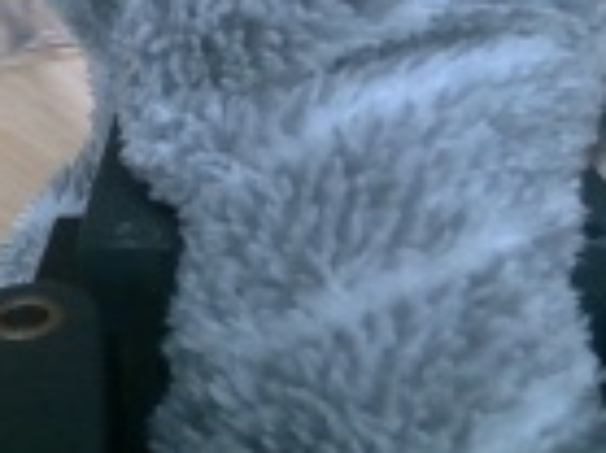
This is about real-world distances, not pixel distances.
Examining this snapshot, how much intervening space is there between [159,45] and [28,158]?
5.66 inches

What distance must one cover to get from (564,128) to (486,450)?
1.01 inches

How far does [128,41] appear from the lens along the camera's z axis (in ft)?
0.26

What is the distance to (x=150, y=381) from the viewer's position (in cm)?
8.0

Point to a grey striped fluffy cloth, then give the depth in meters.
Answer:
(364, 128), 0.073 meters

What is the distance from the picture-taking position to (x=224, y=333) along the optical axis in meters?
0.07

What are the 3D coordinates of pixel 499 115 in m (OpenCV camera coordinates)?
(0.015, -0.009, 0.074)

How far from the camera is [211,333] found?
0.08 meters

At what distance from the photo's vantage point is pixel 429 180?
73mm

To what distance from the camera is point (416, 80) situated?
0.07 metres

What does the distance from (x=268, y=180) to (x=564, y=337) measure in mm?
25

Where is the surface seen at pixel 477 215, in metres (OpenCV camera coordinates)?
(0.013, -0.001, 0.073)

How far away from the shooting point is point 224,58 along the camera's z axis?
0.08 m

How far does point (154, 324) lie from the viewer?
7.9 cm
